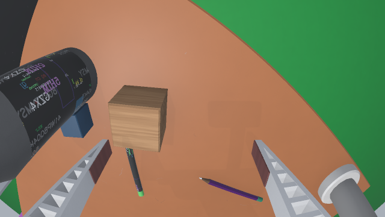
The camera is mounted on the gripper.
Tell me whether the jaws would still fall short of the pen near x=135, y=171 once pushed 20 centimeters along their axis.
Nope
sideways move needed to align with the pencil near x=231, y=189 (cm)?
6.7 centimeters right
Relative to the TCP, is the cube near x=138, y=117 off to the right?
Nope
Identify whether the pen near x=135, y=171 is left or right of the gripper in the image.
Left
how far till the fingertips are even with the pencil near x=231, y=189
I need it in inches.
2.9 inches
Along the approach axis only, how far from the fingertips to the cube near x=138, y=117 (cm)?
2.9 centimeters
